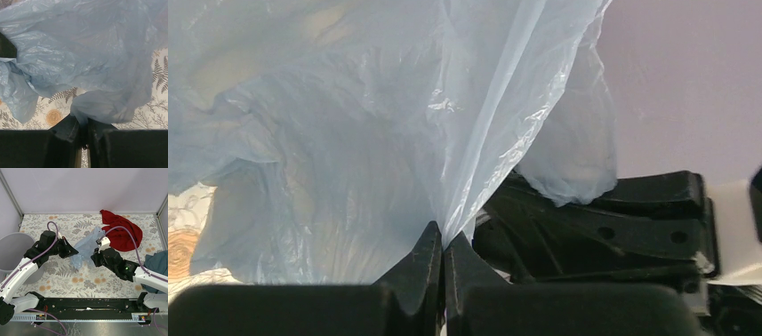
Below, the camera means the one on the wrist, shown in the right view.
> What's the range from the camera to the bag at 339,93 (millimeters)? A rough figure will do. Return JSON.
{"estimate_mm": 179}
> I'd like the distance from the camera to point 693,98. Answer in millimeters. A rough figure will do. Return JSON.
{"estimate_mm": 674}
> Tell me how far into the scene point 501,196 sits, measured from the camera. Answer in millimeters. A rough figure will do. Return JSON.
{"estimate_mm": 218}
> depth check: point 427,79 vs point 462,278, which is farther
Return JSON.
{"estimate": "point 427,79"}
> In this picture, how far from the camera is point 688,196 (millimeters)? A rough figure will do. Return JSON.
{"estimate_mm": 194}
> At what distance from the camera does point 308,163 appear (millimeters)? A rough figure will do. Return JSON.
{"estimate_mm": 192}
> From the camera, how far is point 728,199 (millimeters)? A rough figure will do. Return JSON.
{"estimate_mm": 201}
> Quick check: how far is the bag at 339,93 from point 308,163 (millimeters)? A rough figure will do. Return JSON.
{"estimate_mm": 41}
